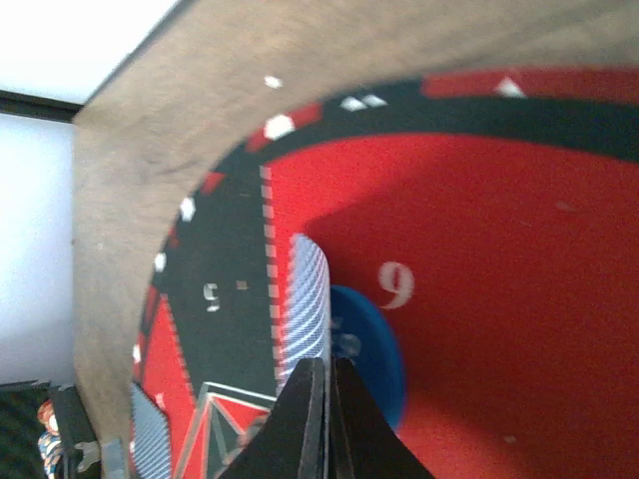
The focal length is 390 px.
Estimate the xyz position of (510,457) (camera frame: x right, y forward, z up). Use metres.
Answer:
(0.039, 0.078, -0.044)

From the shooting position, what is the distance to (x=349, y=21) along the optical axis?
11.6cm

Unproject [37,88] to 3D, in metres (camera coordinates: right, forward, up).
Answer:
(-0.375, 0.515, 0.202)

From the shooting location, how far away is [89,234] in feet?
1.541

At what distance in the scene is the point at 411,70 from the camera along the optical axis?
0.098 meters

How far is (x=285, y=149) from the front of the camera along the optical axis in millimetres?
139

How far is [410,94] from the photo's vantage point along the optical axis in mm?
97

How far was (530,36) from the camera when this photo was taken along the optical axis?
76 millimetres

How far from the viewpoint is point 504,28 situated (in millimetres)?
80

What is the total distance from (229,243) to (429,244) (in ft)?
0.346

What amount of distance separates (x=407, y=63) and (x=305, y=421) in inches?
3.41

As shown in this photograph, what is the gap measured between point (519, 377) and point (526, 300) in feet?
0.051

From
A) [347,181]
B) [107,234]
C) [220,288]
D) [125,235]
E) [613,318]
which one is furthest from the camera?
[107,234]

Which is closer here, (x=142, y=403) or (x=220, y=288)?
(x=220, y=288)

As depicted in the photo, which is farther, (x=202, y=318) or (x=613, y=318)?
(x=202, y=318)

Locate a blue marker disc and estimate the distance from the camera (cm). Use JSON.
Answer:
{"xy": [372, 351], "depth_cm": 10.5}

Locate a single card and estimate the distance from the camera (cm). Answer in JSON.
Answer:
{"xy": [306, 298], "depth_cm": 12.0}

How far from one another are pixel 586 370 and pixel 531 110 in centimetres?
4.9

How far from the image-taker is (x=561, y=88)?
70mm
